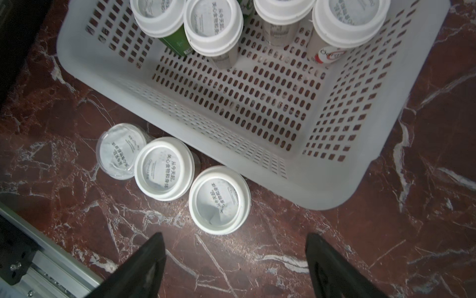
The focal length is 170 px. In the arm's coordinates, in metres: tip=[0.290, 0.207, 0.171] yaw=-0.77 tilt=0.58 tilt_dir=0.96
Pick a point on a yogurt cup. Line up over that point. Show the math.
Yogurt cup: at (220, 195)
Going straight down, the gripper lands at: (243, 206)
Offset right in the picture ≈ -0.027 m
Offset up in the picture ≈ 0.008 m
Picture right, in the arm's axes = (cos(yaw), sin(yaw)) = (cos(-0.77), sin(-0.77)) = (0.718, -0.696)
Picture up, in the arm's axes = (-sin(yaw), cos(yaw)) = (0.696, 0.718)
Move = offset right * picture right + offset up * picture up = -0.027 * (0.718, -0.696) + 0.008 * (0.696, 0.718) = (-0.014, 0.025) m
Goal = tip + move = (0.290, 0.207) + (-0.014, 0.025) = (0.276, 0.232) m
Length of the move = sqrt((-0.014)^2 + 0.025^2) = 0.029 m
Lined up before moving (within 0.02 m)? 0.029 >= 0.02, so no
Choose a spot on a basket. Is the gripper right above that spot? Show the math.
Basket: at (293, 121)
Going straight down, the gripper lands at: (243, 206)
Offset right in the picture ≈ 0.072 m
Offset up in the picture ≈ 0.104 m
Picture right, in the arm's axes = (cos(yaw), sin(yaw)) = (cos(-0.77), sin(-0.77)) = (0.718, -0.696)
Picture up, in the arm's axes = (-sin(yaw), cos(yaw)) = (0.696, 0.718)
Move = offset right * picture right + offset up * picture up = 0.072 * (0.718, -0.696) + 0.104 * (0.696, 0.718) = (0.124, 0.025) m
Goal = tip + move = (0.290, 0.207) + (0.124, 0.025) = (0.414, 0.232) m
Length of the move = sqrt(0.124^2 + 0.025^2) = 0.126 m
Lined up (within 0.02 m)? 0.126 >= 0.02, so no
